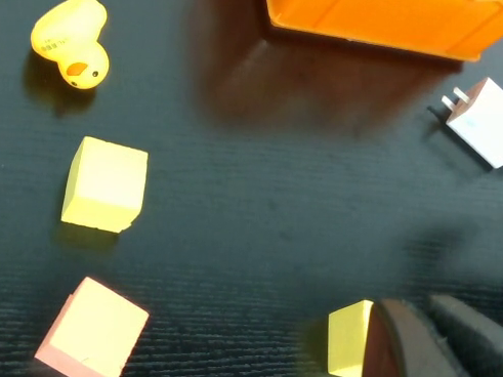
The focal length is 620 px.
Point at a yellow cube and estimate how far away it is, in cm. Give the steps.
Pixel: (105, 187)
Edges: (97, 227), (115, 144)
Apparent size = √((115 − 97)² + (227 − 144)²) = 85 px
Real size ≈ 4.8 cm
Distance from the camera = focal length × real size ÷ apparent size = 620 × 4.8 ÷ 85 = 35.0 cm
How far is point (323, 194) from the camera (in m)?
0.423
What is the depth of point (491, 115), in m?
0.482
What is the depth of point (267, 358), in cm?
35.7
